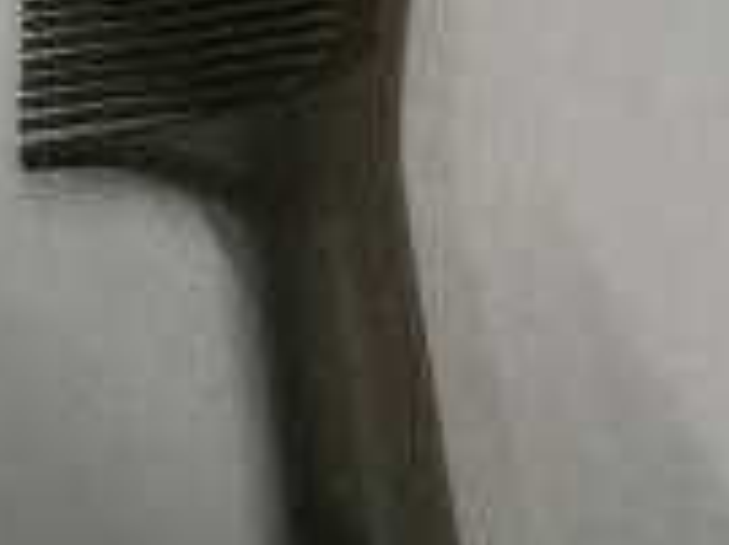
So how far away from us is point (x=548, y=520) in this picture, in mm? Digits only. 139
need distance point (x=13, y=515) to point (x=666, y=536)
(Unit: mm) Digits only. 77
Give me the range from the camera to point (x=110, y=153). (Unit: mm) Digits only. 146
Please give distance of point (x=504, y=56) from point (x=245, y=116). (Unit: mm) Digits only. 35
